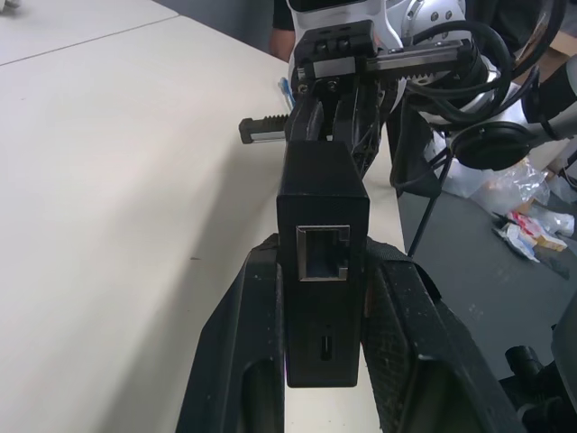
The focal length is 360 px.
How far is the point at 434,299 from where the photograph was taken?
0.219 ft

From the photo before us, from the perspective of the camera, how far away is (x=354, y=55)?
0.17 metres

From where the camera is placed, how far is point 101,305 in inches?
6.86

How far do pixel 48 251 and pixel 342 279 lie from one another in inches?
6.81

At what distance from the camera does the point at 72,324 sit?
162 millimetres

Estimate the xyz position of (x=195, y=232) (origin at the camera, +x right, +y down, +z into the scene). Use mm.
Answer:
(-62, 9, 236)

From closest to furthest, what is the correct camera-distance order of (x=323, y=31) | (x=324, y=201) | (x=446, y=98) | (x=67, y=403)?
(x=324, y=201), (x=67, y=403), (x=323, y=31), (x=446, y=98)

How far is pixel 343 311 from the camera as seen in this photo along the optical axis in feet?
0.27

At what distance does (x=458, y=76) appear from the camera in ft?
0.79

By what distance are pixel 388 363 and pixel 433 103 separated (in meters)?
0.26

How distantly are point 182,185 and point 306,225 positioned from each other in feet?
0.68

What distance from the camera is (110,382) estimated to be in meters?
0.15

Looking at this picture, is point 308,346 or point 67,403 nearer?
point 308,346

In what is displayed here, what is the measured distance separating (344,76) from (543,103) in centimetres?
24.0

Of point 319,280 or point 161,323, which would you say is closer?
point 319,280

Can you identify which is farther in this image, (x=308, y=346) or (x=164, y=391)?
(x=164, y=391)

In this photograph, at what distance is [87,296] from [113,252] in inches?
1.25

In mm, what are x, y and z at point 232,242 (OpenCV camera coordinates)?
(-38, 16, 243)

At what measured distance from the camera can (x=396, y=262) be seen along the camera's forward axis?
0.08 m

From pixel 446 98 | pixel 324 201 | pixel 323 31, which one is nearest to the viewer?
pixel 324 201

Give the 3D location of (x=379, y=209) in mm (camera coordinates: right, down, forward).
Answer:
(91, -8, 356)

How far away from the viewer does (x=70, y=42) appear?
366 millimetres
